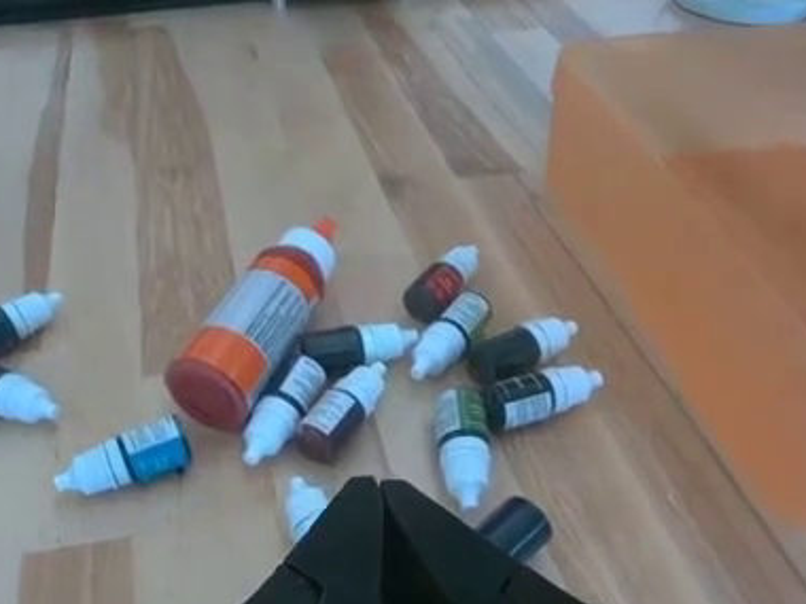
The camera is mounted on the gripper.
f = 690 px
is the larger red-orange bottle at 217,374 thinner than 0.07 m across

Yes.

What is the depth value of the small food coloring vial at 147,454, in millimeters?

About 245 mm from the camera.

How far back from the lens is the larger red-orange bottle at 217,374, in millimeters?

Roughly 250 mm.

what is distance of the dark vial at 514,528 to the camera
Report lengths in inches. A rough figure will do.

The dark vial at 514,528 sits about 9 in away.

